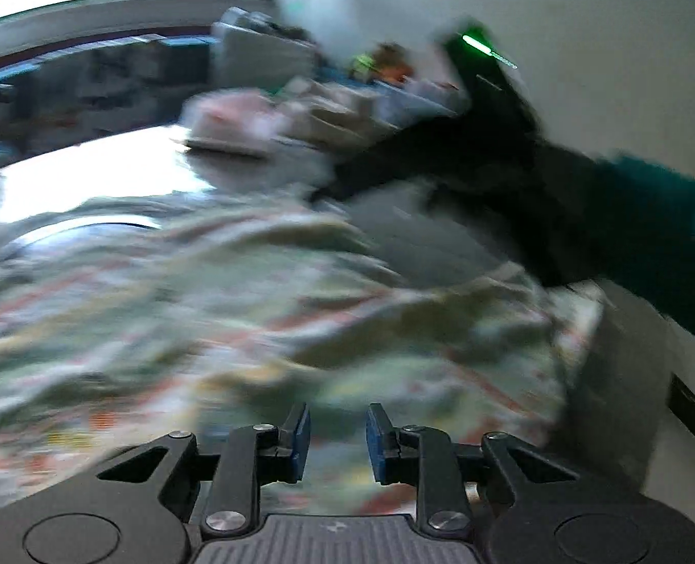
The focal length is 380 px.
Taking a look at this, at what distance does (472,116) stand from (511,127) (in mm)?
23

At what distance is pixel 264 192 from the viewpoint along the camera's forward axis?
0.378 meters

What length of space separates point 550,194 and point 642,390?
228 mm

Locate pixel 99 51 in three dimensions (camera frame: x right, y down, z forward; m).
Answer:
(-1.039, -1.028, 1.154)

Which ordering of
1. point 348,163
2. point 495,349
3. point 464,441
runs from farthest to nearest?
point 495,349 → point 348,163 → point 464,441

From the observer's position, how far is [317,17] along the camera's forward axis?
6.759 feet

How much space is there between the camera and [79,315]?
8.14 inches

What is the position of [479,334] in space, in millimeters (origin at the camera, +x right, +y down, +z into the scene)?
(98, 38, 269)

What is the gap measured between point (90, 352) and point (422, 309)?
0.714 feet

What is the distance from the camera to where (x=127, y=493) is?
5.8 centimetres

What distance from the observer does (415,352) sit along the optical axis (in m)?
0.238

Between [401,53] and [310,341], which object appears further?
[401,53]

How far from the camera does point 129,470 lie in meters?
0.071

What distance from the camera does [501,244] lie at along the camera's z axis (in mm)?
228

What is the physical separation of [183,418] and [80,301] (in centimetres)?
12.6

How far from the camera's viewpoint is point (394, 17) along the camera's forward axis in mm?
1716

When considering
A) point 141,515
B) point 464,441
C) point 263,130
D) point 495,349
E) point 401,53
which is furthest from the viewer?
point 401,53

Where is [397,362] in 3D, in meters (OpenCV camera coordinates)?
(0.031, 0.049, 0.228)

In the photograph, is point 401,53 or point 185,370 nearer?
point 185,370

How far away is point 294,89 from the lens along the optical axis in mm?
577

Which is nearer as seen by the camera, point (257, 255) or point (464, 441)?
point (464, 441)

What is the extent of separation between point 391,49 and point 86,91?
1.500m

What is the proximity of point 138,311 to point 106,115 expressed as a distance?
61.78 inches
